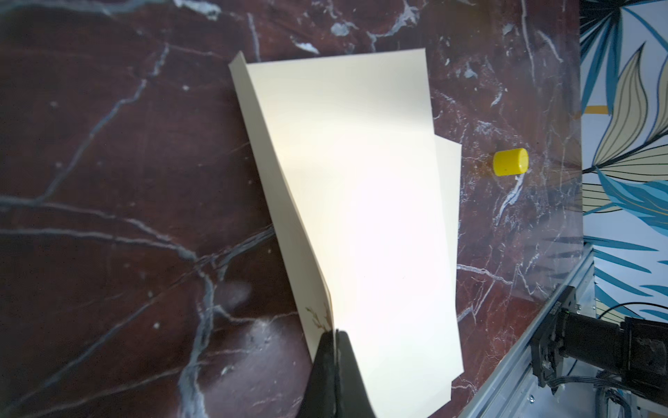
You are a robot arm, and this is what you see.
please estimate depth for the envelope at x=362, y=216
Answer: 0.146 m
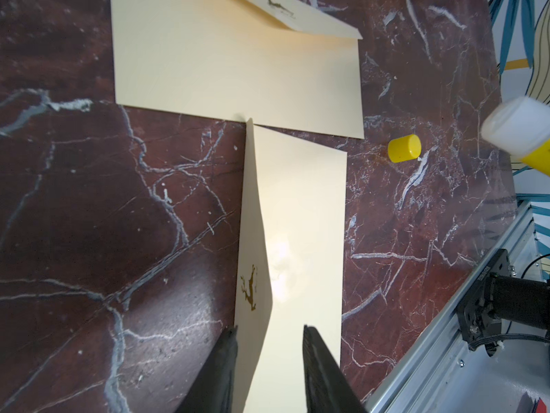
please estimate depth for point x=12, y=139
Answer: 0.110 m
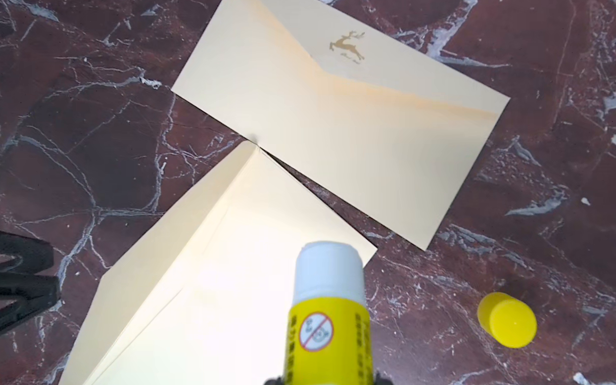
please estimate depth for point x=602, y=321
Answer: 0.198 m
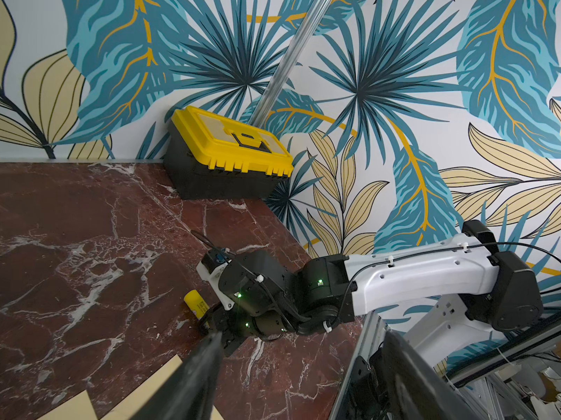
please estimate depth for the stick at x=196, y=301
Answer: 0.457 m
